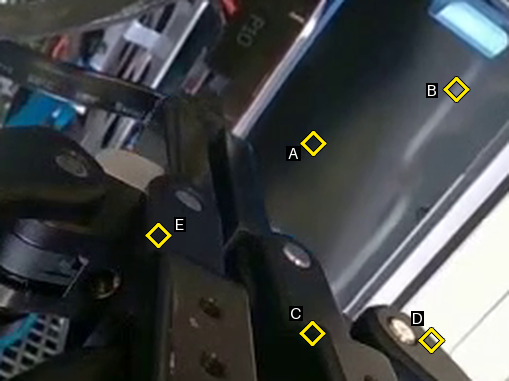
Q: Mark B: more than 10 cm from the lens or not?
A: yes
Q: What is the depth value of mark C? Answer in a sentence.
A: The z-distance from the camera to mark C is 10.6 cm.
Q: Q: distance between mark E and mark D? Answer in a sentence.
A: The distance separating mark E and mark D is roughly 4.7 cm.
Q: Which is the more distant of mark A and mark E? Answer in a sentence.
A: Given mark A and mark E, the farther one from the lens is mark A.
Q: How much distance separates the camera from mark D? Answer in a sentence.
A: In this image, the depth of mark D is roughly 12.4 cm.
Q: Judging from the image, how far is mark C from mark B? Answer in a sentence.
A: Measured point to point, mark C and mark B are 12.0 cm apart.
